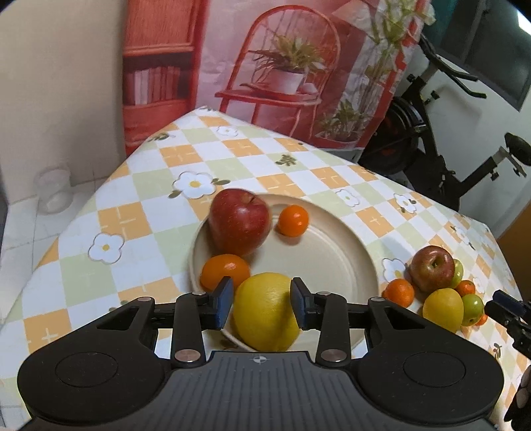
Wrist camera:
the apple located at <238, 216>_width: 0.06 m.
the apple located at <238, 216> vs the exercise bike located at <391, 152> nearer: The apple.
less depth (the plate located at <331, 259> vs the lemon located at <262, 313>): The lemon.
the orange located at <222, 265> camera depth: 0.20 m.
